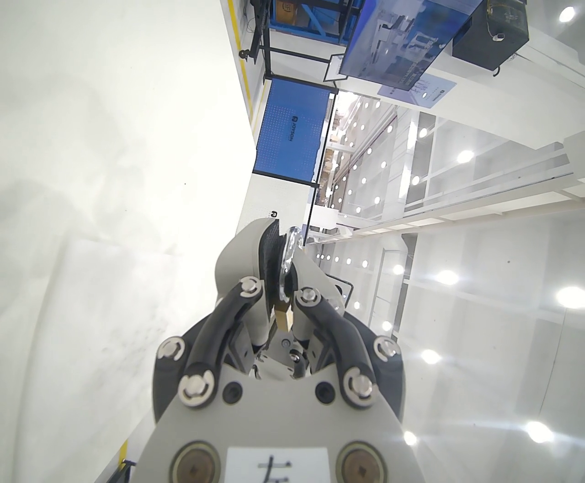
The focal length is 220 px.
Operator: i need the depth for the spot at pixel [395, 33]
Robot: about 68.7 inches
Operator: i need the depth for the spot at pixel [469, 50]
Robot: about 81.5 inches
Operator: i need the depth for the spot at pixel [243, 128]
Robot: about 18.4 inches
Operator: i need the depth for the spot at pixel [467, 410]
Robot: about 169.3 inches
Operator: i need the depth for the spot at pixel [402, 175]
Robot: about 233.0 inches
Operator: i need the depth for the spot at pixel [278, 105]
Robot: about 128.7 inches
